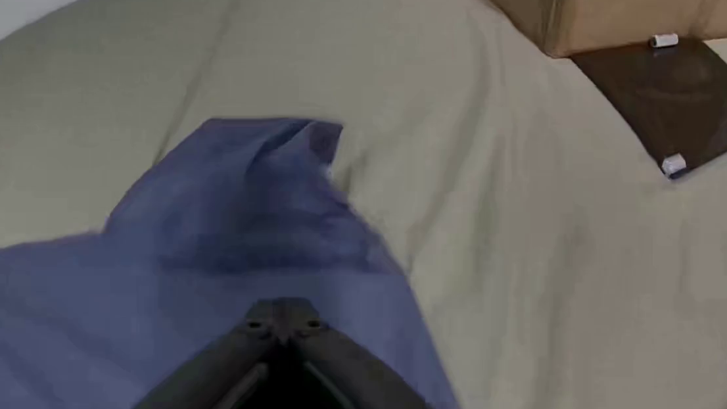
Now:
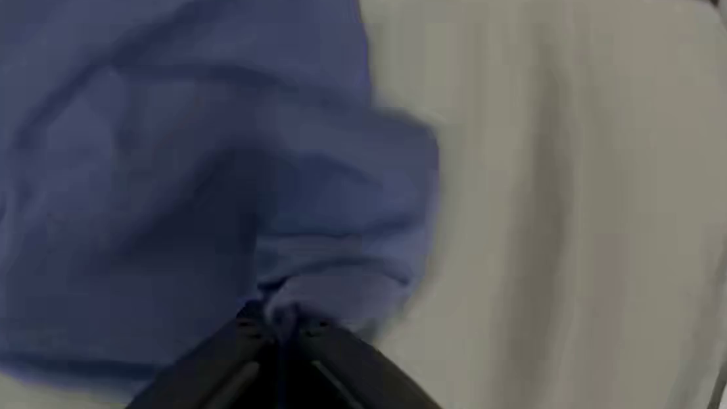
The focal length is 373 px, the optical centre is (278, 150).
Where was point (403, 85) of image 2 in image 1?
out of view
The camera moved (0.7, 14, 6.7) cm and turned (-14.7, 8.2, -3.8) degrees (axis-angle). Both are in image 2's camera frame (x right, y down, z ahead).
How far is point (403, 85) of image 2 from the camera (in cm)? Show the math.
Same point in image 1: out of view, so can't triangulate
Depth by eye ≈ 12.4 cm
